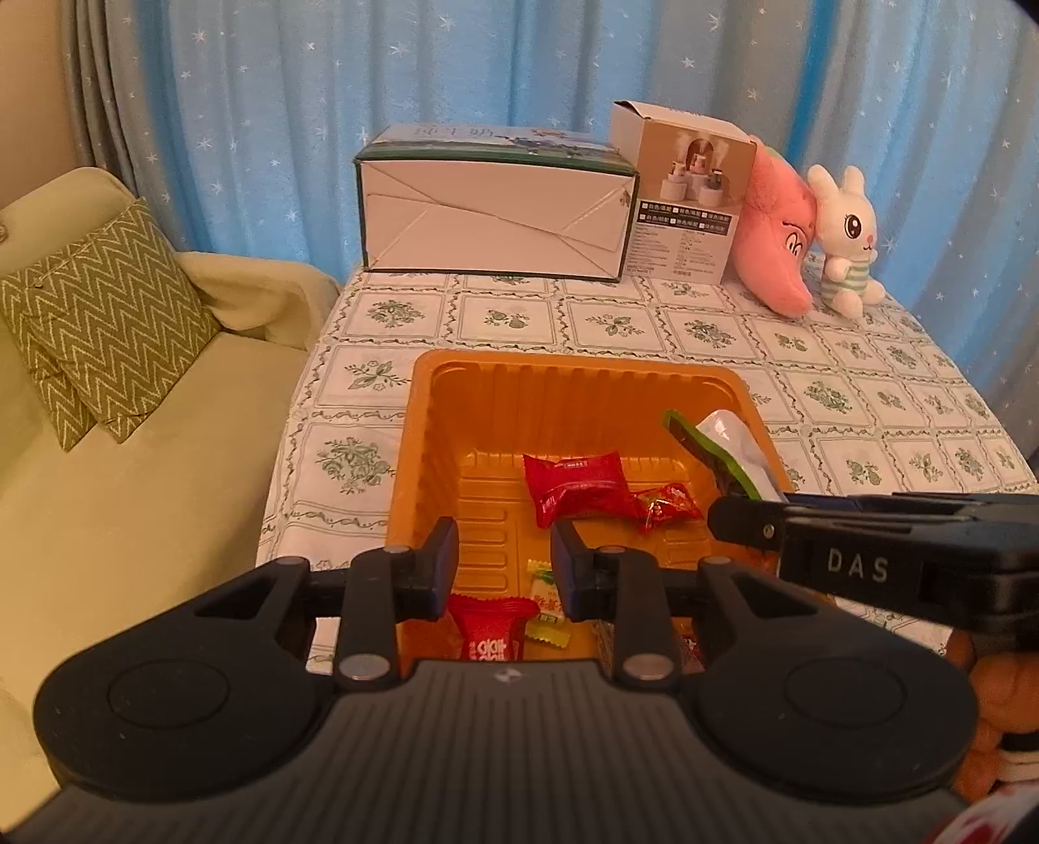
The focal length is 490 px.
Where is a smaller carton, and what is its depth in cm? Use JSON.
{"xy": [694, 162], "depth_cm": 43.0}
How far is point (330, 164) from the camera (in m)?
0.82
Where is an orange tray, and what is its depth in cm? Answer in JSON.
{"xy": [481, 411], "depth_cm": 30.8}
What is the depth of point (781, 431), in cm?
36.0
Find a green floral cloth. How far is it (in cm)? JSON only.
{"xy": [863, 408], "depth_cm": 38.5}
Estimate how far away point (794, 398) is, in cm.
38.9
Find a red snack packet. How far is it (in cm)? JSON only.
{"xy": [571, 487], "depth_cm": 27.4}
